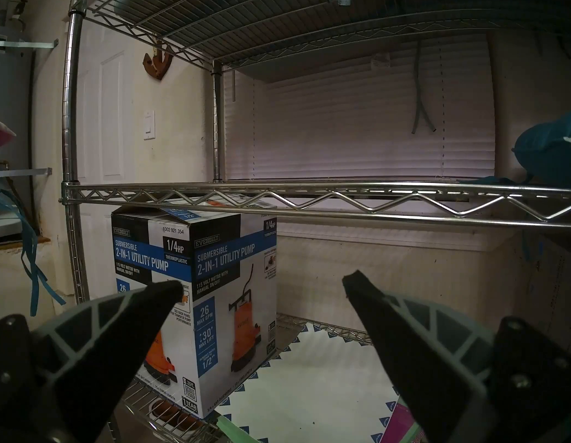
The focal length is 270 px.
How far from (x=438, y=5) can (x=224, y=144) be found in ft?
2.063

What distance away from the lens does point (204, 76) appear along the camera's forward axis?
2.832 feet

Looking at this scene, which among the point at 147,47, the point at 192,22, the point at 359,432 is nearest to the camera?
the point at 359,432

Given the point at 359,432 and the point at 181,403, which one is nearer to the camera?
the point at 359,432

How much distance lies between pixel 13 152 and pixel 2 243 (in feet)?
1.984

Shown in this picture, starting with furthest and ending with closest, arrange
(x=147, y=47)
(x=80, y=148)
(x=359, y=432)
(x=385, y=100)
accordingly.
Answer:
1. (x=80, y=148)
2. (x=147, y=47)
3. (x=385, y=100)
4. (x=359, y=432)

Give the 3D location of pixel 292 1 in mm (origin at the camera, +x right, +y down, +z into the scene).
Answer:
(20, -429, 468)

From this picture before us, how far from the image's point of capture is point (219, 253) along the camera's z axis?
1.284 ft

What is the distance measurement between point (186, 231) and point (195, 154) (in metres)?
0.663

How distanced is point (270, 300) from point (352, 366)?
0.195m

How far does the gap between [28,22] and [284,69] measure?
2563 mm

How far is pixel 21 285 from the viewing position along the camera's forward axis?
4.610 feet

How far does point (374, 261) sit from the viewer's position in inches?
28.60

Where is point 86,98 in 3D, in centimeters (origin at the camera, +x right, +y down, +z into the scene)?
(-108.4, -67.4, 124.7)

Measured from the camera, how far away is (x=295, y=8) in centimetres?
49.1

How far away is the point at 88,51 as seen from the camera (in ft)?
3.944

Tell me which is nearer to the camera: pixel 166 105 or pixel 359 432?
pixel 359 432

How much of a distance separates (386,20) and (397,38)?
0.344ft

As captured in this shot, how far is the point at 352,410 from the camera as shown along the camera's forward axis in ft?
1.255

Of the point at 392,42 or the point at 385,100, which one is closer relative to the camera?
the point at 392,42

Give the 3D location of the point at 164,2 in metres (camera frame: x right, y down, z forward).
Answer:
(-0.227, -0.421, 0.427)

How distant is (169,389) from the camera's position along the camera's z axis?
0.417 m

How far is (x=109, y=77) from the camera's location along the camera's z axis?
1.142 m
